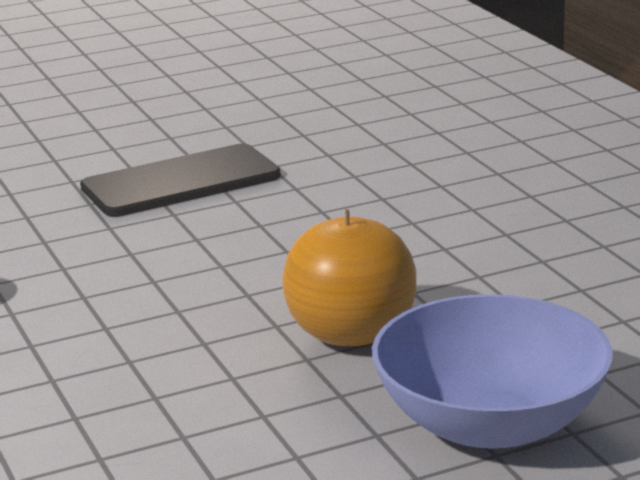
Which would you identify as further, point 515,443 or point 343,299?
point 343,299

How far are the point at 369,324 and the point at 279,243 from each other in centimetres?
19.1

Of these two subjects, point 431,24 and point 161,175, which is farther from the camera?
point 431,24

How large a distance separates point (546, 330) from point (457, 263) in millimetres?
166

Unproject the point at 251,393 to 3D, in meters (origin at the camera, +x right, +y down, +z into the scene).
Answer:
(-0.041, 0.091, 0.981)

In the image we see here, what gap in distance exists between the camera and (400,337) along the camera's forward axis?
0.962 m

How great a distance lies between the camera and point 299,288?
998 millimetres

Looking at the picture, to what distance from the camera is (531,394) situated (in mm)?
959

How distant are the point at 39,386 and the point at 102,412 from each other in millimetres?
54

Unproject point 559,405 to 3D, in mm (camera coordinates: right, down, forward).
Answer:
(127, 88, 873)

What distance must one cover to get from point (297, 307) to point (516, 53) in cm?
59.2

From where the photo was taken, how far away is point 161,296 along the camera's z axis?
3.614ft

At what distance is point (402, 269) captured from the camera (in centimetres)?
99.9

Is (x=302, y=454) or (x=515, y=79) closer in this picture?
(x=302, y=454)

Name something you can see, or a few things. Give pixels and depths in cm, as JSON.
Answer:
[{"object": "bowl", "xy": [492, 367], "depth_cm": 97.8}]

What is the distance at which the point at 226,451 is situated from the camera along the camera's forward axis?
925mm

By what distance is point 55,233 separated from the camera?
1.200 m

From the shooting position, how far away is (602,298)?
1.074 meters
